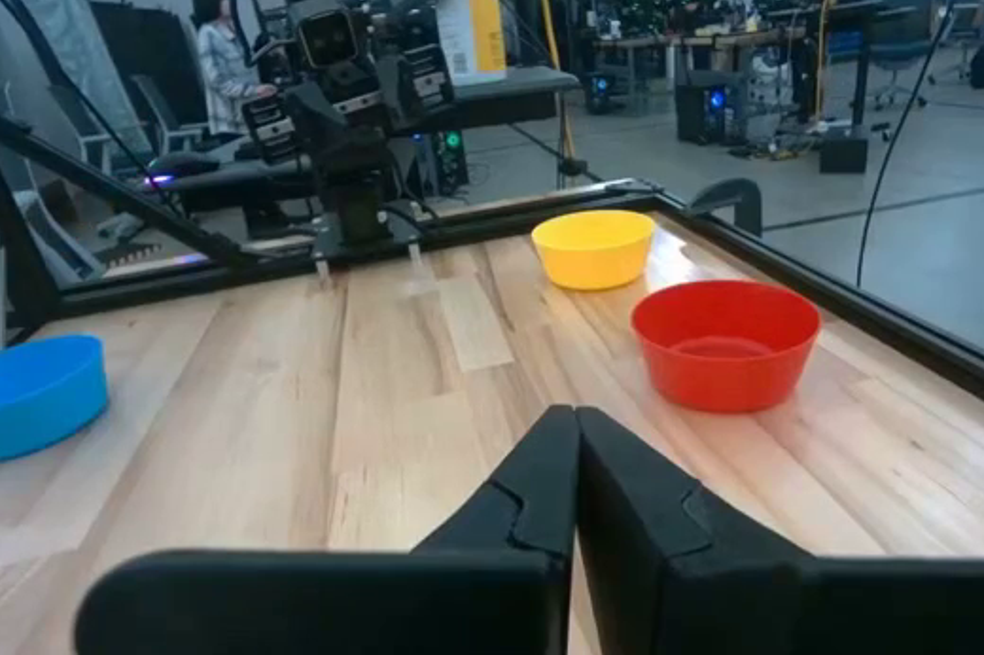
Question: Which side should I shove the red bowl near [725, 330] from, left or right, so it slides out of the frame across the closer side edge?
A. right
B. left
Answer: B.

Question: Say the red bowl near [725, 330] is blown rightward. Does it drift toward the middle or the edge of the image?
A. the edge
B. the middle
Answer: A.

